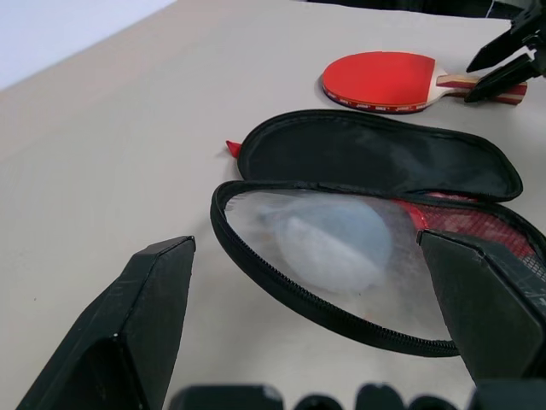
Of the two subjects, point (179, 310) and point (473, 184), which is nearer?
point (179, 310)

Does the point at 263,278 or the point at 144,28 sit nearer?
the point at 263,278

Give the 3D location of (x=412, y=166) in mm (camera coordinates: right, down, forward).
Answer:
(132, -38, 319)

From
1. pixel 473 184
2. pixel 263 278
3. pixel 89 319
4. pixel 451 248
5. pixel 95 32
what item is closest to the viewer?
pixel 89 319

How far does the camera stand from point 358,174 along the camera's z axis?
1.023 ft

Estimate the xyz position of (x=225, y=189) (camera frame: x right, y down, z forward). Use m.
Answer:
(-0.024, -0.009, 0.172)

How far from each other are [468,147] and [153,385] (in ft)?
1.18

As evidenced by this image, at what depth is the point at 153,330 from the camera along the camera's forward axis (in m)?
0.07

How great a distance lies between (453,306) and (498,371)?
19mm

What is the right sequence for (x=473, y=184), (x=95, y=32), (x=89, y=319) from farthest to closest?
(x=95, y=32), (x=473, y=184), (x=89, y=319)

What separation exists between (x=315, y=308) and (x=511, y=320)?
0.06 metres

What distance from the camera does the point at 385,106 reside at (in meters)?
0.39

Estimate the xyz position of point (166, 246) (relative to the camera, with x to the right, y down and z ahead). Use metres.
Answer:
(-0.028, 0.010, 0.087)

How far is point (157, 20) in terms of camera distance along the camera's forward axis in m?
0.63

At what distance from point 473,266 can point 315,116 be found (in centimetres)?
31.6

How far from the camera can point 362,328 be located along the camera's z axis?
112mm

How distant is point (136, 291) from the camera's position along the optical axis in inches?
2.60

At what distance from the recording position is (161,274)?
76 mm

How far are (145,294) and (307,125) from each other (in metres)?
0.32

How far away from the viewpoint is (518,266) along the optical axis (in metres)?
0.07

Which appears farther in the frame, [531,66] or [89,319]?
[531,66]

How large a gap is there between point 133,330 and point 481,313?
0.07m

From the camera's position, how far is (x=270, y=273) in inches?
4.66
